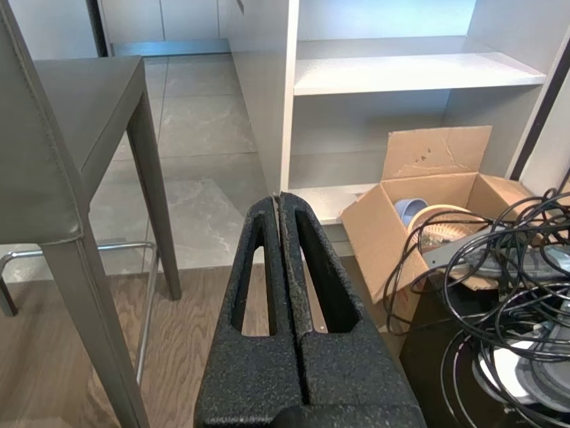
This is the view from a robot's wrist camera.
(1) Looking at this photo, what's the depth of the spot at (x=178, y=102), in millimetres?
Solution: In camera coordinates, the spot at (x=178, y=102) has a depth of 1886 mm.
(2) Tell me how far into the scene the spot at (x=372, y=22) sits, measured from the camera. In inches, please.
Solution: Along the camera's viewing axis, the spot at (x=372, y=22) is 44.2 in out.
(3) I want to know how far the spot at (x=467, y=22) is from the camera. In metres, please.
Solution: The z-distance from the camera to the spot at (x=467, y=22) is 1.156 m.
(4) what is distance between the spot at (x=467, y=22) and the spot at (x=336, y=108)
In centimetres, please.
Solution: In the real scene, the spot at (x=467, y=22) and the spot at (x=336, y=108) are separated by 39.5 cm, point to point.
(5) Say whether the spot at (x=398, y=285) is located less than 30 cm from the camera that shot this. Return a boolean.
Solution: false
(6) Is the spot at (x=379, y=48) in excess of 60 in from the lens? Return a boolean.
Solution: false
